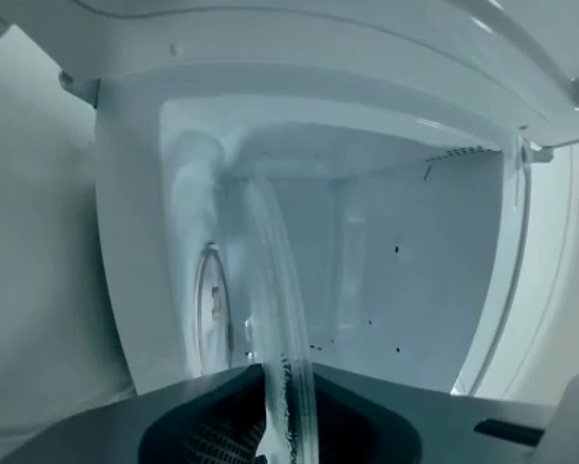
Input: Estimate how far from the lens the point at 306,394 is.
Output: Somewhere near 0.075 meters.
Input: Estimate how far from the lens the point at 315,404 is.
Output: Somewhere near 0.072 meters.
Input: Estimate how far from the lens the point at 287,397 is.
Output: Somewhere near 0.080 meters.
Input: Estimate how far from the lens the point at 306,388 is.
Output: Somewhere near 0.076 meters.
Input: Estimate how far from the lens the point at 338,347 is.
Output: Somewhere near 0.313 meters.
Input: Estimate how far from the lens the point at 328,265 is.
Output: Somewhere near 0.327 meters.
